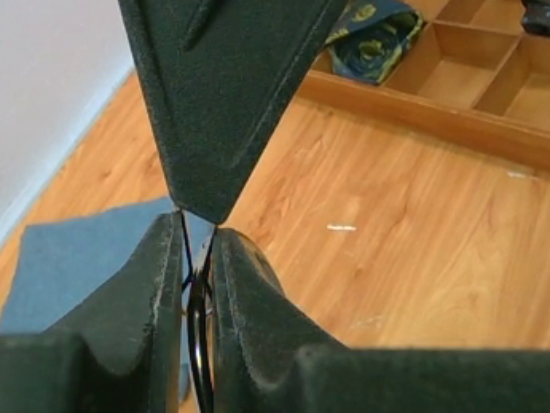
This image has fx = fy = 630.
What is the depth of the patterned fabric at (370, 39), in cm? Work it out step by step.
Real size ~ 8.3 cm
Endpoints: (342, 76), (400, 2)
Size in the image = sqrt((400 - 342)**2 + (76 - 2)**2) = 94 px
Distance from the camera = focal length * real size / size in the image = 630 * 8.3 / 94 = 55.6 cm
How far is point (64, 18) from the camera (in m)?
0.812
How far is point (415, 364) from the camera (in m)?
0.033
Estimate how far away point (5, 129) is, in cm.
78.1
